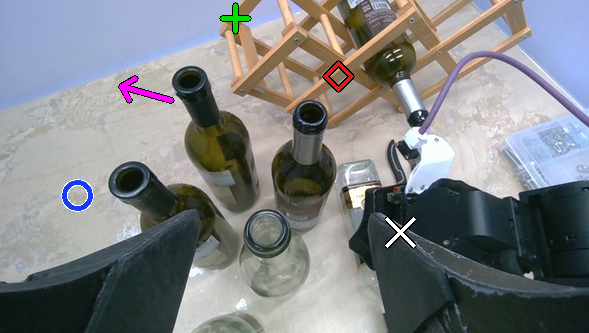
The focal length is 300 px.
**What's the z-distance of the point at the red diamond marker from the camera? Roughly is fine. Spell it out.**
forty-four centimetres

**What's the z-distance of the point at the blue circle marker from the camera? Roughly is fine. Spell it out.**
fifty-one centimetres

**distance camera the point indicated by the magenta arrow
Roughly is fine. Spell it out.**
sixty centimetres

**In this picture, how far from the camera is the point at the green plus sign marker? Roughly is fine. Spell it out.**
forty-four centimetres

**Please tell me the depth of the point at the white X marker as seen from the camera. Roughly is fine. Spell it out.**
eleven centimetres

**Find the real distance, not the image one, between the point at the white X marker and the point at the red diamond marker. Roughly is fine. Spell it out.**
thirty-six centimetres

